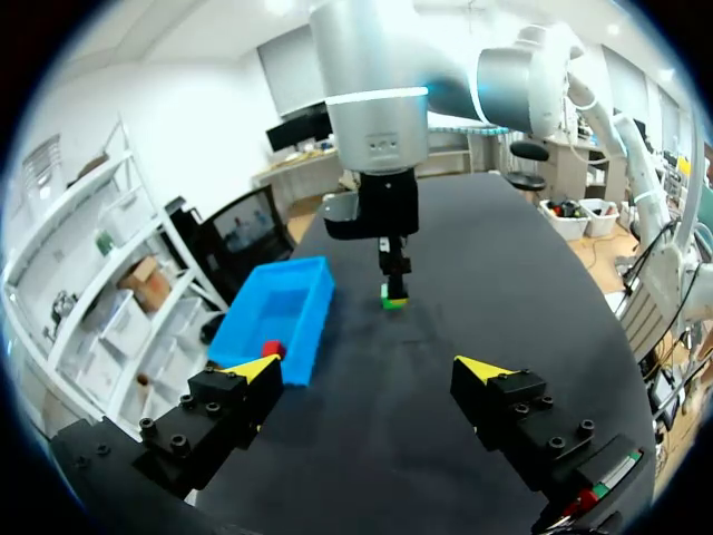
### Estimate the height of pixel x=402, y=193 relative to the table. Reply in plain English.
Relative to the table, the height of pixel x=402, y=193 is 20.4 cm.

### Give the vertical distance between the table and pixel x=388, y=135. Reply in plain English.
Relative to the table, the height of pixel x=388, y=135 is 27.0 cm.

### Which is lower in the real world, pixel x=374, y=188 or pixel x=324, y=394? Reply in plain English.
The one that's lower is pixel x=324, y=394.

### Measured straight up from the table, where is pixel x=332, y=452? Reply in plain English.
Relative to the table, the height of pixel x=332, y=452 is 0.0 cm.

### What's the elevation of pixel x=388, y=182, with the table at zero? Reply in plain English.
Pixel x=388, y=182 is 21.9 cm above the table.

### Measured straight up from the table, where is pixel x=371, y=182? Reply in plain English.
Pixel x=371, y=182 is 22.1 cm above the table.

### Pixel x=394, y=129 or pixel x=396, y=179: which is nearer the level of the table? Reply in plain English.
Of pixel x=394, y=129 and pixel x=396, y=179, pixel x=396, y=179 is lower.

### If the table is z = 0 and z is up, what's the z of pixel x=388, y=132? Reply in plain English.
Measured up from the table, pixel x=388, y=132 is at 27.2 cm.

